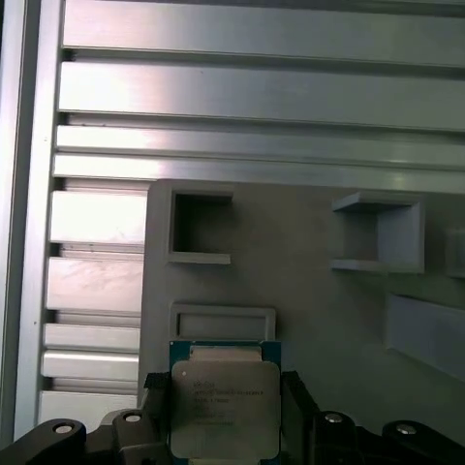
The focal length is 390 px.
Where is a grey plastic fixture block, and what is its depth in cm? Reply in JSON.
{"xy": [381, 237], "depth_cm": 21.9}
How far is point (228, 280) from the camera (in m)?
0.222
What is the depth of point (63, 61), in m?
0.238
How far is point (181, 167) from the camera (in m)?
0.233
